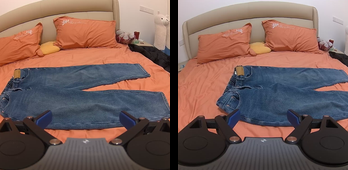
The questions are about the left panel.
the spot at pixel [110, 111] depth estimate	14.7 inches
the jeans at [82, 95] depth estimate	17.6 inches
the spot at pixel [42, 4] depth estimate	32.8 inches
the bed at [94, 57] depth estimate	30.3 inches
